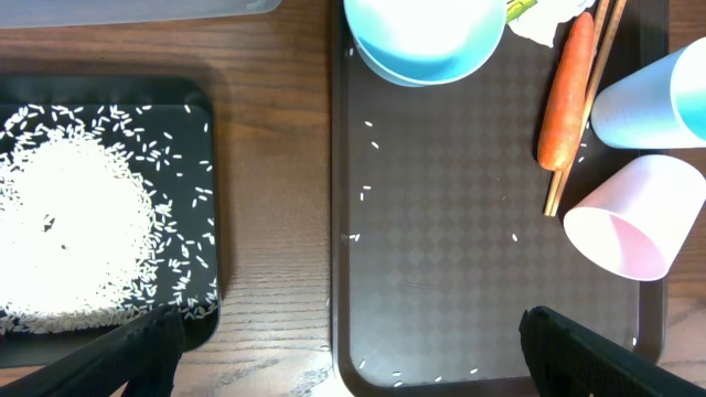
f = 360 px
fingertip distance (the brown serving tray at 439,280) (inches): 9
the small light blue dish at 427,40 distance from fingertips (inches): 10
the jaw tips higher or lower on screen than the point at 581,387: higher
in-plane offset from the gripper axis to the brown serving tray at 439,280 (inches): right by 3, then down by 5
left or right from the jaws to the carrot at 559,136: right
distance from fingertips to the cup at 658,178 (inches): 11
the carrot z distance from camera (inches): 11
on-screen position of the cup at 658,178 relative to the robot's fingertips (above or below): above
